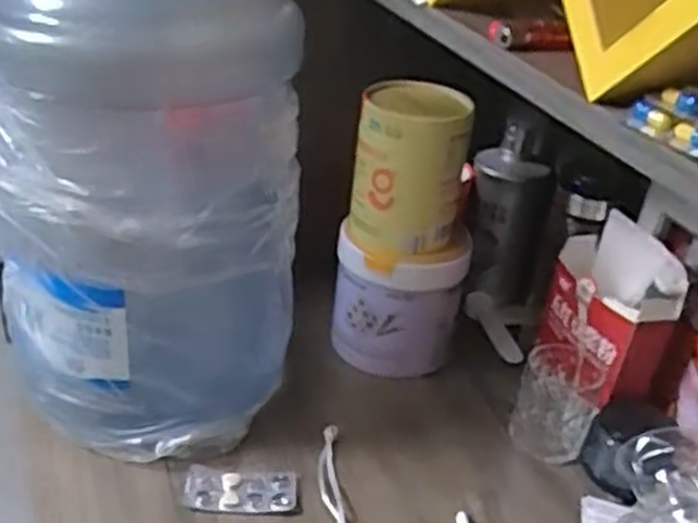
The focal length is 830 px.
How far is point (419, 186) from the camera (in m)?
0.730
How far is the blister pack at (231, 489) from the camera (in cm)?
69.1
